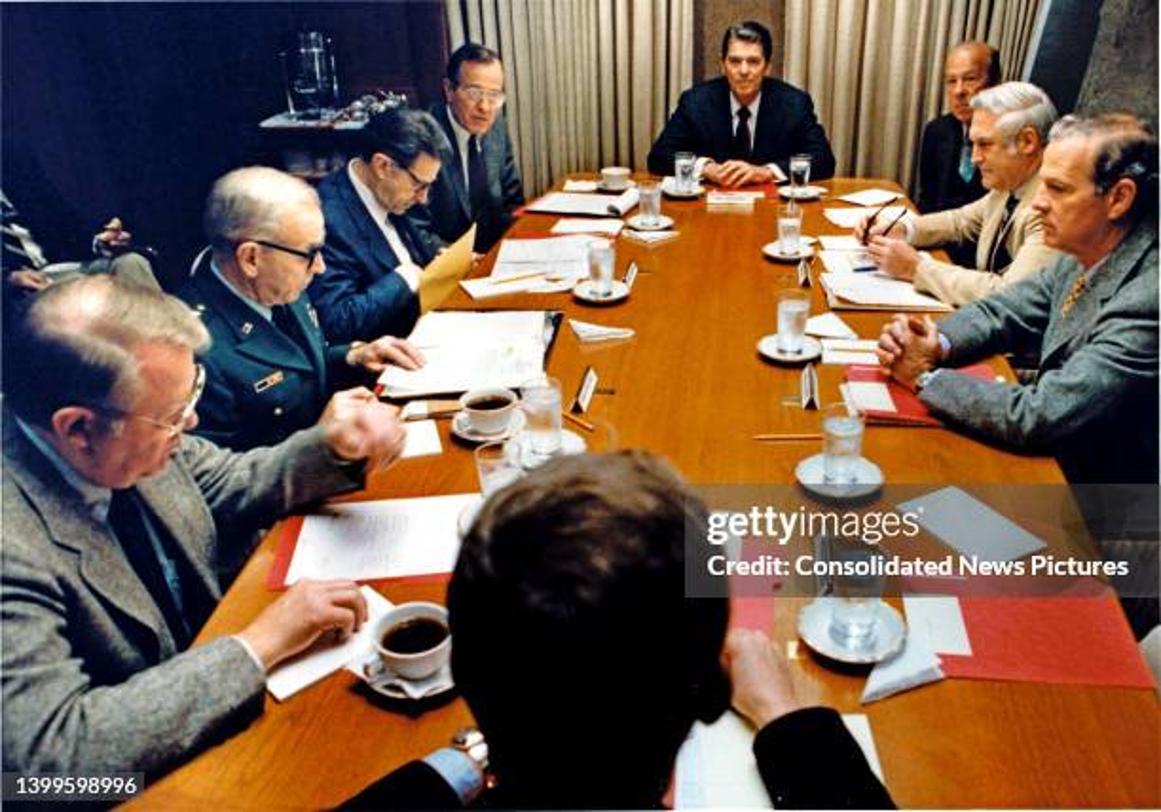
Please tell me how long the eyeglasses at [183, 414] is. Measure in metres. Leave out the unit.
Answer: 0.16
What is the distance between the camera and the red folder at [903, 395] in metres? Leave out the unit.
Answer: 2.34
Estimate the physical length of the red folder at [903, 395] from the picture. Measure in metres. Leave out the unit.
Answer: 0.26
